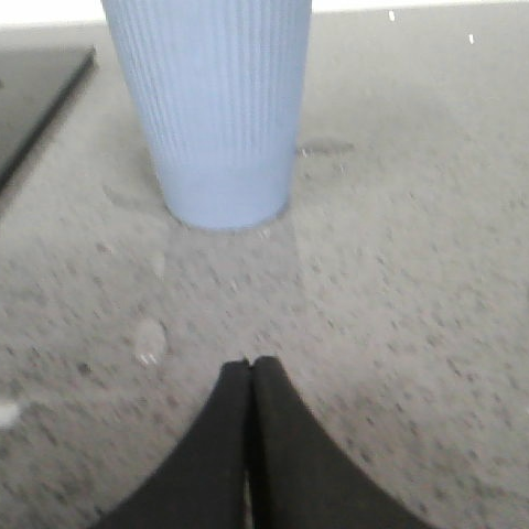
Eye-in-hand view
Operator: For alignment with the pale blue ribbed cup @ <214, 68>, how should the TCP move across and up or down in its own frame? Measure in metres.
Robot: It's 0.015 metres left and 0.064 metres up.
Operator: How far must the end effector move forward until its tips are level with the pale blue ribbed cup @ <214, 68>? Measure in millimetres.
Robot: Approx. 88 millimetres.
